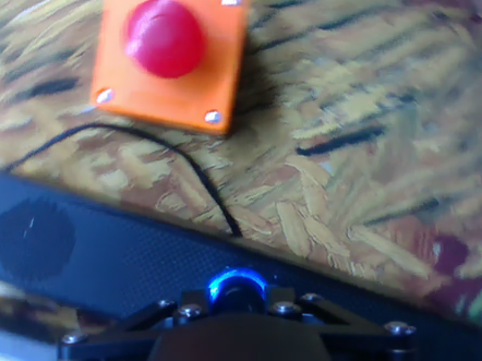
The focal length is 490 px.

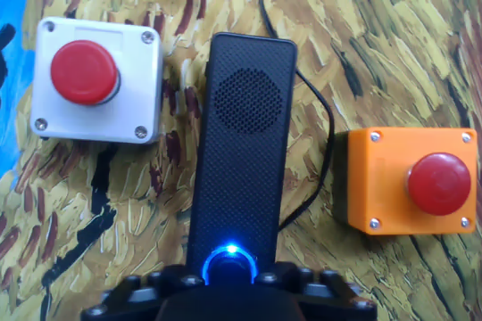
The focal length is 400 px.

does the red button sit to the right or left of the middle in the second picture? right
